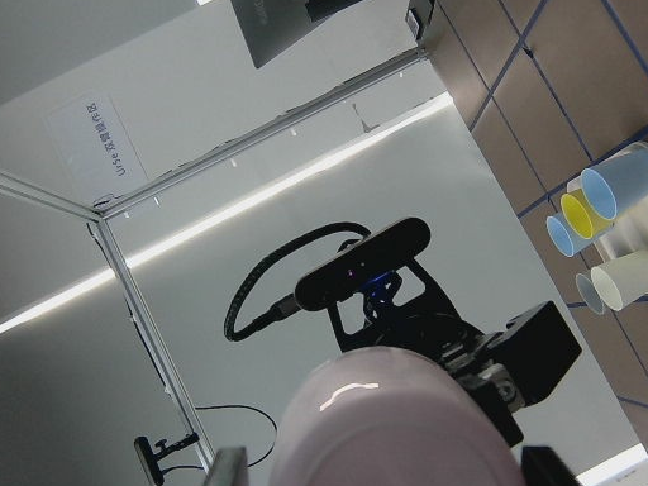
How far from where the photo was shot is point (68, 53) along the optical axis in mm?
2813

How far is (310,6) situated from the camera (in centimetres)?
124.7

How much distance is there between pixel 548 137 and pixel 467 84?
310 millimetres

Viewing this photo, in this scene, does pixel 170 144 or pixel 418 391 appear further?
pixel 170 144

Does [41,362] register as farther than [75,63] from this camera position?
No

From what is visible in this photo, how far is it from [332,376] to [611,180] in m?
0.701

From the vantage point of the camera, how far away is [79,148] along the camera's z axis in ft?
9.011

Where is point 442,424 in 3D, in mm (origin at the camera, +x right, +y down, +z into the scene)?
(29, 44, 141)

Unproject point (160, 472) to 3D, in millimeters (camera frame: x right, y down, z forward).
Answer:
(-382, 536, 1368)

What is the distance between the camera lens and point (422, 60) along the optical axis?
147.4 centimetres

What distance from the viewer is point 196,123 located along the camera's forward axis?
2738 mm

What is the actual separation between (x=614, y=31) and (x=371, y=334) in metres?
0.604

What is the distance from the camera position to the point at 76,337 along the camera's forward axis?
2563 mm

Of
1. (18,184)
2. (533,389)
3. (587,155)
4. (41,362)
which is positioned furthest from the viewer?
(41,362)

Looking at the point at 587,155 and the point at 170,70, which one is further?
the point at 170,70

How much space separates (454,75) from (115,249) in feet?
3.057

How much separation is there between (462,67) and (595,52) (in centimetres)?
50.3

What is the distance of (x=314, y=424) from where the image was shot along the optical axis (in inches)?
5.61

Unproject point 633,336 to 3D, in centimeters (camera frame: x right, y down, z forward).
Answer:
(58.5, 17.6, 109.3)

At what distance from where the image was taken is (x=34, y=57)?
281.7 centimetres

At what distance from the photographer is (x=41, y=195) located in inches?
48.59

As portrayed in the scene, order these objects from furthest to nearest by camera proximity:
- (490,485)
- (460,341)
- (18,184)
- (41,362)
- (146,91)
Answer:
(146,91), (41,362), (18,184), (460,341), (490,485)

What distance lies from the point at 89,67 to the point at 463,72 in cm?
210.9
